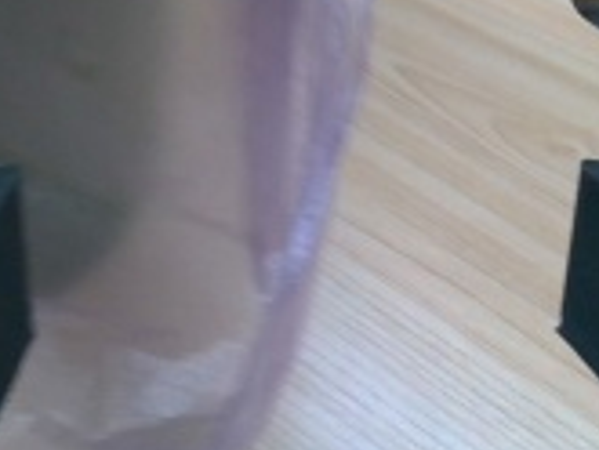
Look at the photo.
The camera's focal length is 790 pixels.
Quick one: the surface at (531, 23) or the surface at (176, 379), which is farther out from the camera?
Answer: the surface at (531, 23)
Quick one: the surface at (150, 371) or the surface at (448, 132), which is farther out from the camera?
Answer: the surface at (448, 132)
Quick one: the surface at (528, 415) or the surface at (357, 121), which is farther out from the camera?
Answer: the surface at (357, 121)
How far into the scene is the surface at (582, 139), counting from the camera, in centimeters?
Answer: 26.7 centimeters
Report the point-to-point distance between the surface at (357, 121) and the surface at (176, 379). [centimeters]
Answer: 10.9 centimeters
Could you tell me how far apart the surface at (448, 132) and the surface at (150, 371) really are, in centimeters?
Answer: 12.7 centimeters
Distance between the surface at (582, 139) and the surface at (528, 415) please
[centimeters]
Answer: 10.6 centimeters
